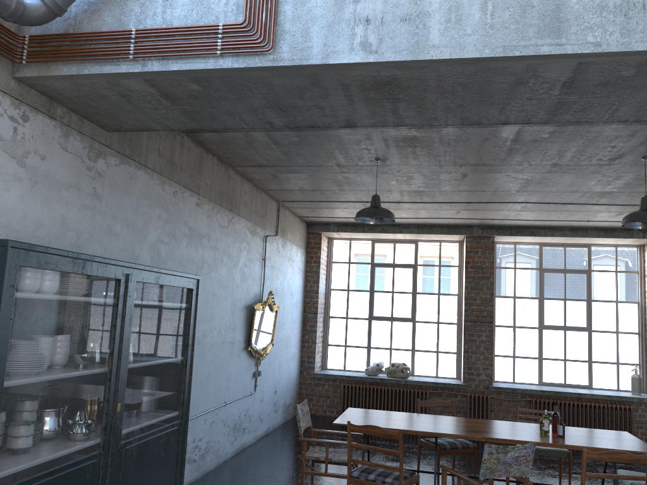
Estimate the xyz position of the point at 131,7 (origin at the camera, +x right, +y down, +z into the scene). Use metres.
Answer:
(-1.21, -1.48, 3.53)

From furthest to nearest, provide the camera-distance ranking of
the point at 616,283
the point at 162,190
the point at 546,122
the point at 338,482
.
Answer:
the point at 616,283, the point at 338,482, the point at 162,190, the point at 546,122

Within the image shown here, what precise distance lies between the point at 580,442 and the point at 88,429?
14.8ft

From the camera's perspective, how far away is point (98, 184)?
181 inches

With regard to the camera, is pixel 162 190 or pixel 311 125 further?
pixel 162 190

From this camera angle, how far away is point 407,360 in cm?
1177

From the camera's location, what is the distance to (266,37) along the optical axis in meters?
3.28

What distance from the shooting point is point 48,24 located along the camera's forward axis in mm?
3640

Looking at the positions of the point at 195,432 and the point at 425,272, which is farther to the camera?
the point at 425,272

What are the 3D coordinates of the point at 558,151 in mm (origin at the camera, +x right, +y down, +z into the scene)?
(2561, -994, 6098)

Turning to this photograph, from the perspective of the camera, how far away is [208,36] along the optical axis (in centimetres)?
336

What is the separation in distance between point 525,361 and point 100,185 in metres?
9.37

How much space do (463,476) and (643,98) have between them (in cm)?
335

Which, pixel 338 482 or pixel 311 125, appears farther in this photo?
pixel 338 482

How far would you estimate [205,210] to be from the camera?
6671mm

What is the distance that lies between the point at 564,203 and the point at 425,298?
4011mm

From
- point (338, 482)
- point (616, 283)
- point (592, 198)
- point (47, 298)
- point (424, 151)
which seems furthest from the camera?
point (616, 283)

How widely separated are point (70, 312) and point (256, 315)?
5.01 m

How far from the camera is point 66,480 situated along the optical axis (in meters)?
3.37

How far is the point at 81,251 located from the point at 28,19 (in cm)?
175

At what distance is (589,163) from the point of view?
648cm

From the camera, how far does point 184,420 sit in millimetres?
4930

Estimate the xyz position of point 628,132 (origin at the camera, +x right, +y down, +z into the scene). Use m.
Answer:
(2.95, -1.06, 5.40)
